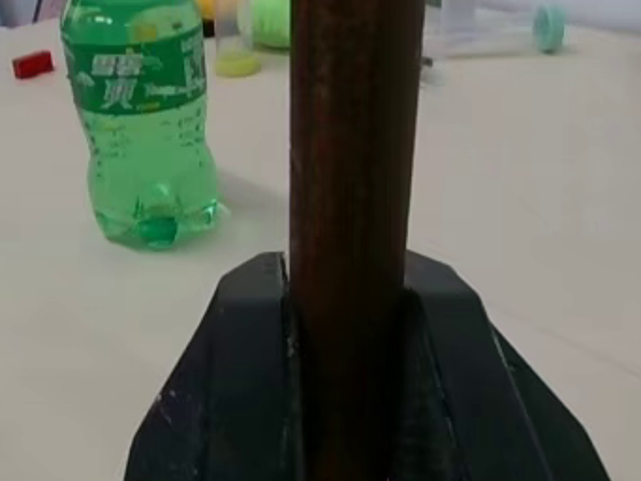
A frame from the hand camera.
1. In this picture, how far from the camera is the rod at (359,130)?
7.1 centimeters
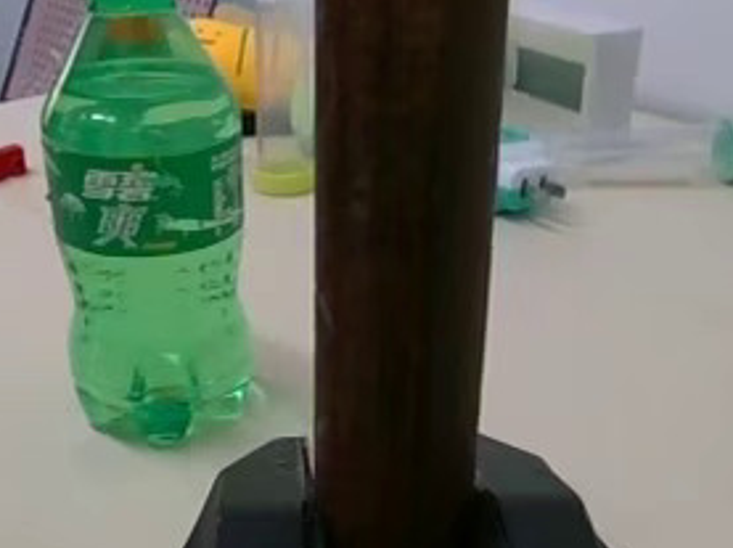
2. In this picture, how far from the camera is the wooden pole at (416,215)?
7.1 centimeters
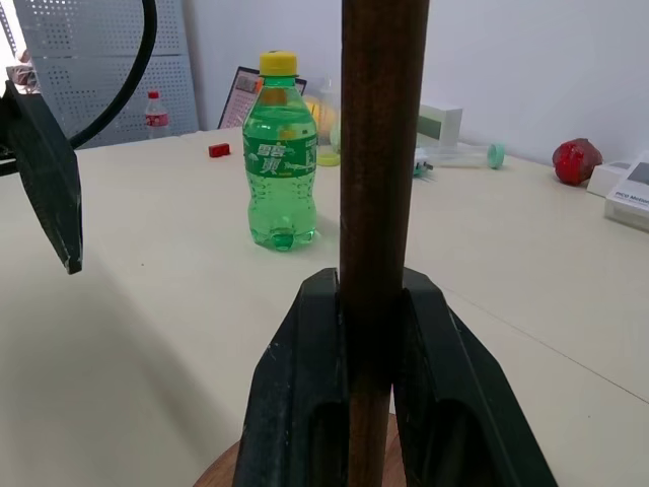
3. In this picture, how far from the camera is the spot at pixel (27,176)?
12.8 centimeters
